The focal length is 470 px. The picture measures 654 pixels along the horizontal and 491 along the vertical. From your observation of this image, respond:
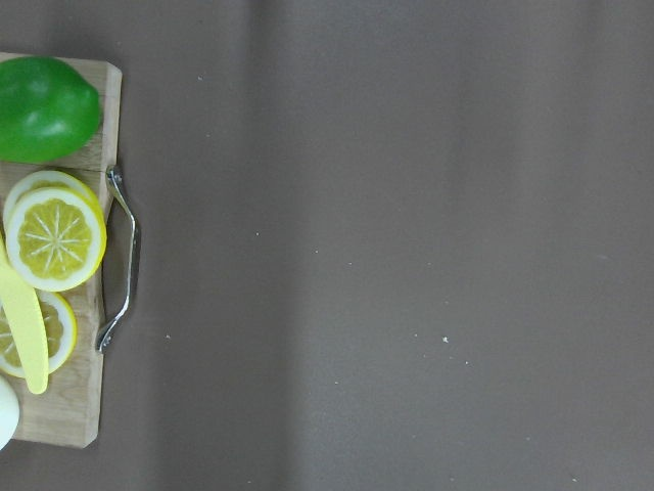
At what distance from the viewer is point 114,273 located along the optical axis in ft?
0.985

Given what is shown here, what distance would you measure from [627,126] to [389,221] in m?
0.153

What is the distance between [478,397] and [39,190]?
0.291m

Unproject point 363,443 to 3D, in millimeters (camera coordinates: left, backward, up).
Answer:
(-23, -303, -128)

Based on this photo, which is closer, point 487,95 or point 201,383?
point 487,95

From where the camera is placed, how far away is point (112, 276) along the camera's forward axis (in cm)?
30.0

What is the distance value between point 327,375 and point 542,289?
144 mm

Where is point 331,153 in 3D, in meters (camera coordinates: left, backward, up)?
(-0.003, -0.291, 0.055)

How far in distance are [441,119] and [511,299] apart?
0.390 ft

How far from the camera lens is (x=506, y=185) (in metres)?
0.287

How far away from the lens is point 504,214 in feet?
0.947

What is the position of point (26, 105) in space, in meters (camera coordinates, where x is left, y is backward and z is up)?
(0.151, -0.236, 0.069)

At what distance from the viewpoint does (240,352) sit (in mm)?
302

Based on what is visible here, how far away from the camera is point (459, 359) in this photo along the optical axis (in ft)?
0.972

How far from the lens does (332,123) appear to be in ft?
0.950

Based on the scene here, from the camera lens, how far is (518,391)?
0.971 feet

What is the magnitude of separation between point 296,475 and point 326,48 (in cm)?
27.0

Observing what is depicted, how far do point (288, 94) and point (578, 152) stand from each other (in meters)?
0.179

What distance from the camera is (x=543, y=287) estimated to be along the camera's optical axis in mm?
291
